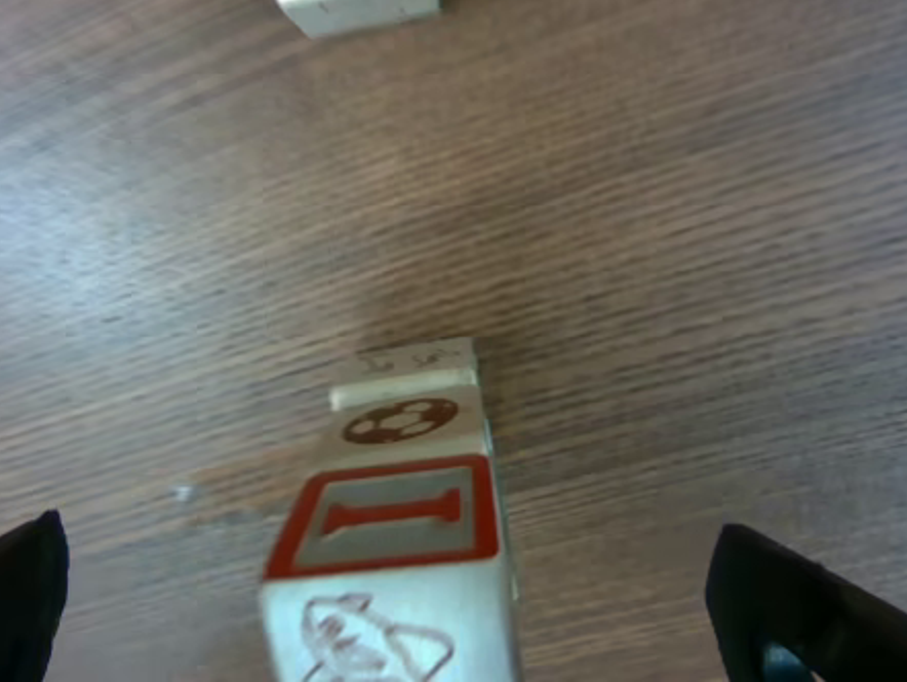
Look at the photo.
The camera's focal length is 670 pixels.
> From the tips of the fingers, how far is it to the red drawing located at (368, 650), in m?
0.018 m.
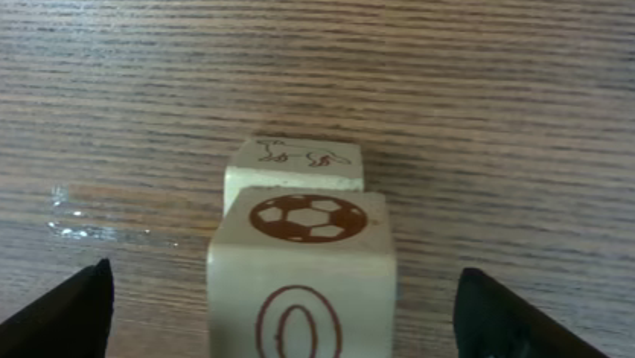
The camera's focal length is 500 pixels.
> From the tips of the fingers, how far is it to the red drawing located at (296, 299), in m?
0.013 m.
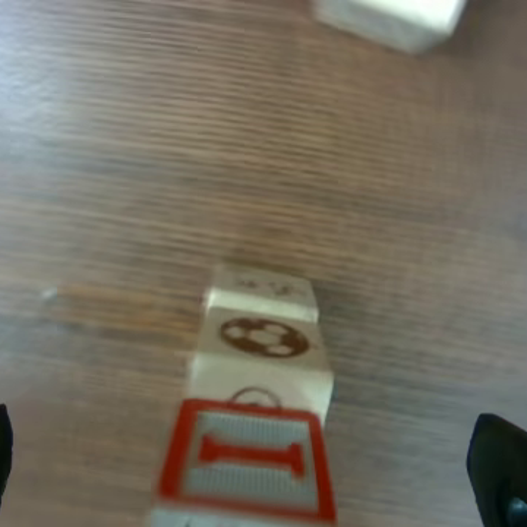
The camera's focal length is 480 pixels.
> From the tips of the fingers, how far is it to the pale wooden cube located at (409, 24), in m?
0.101 m.
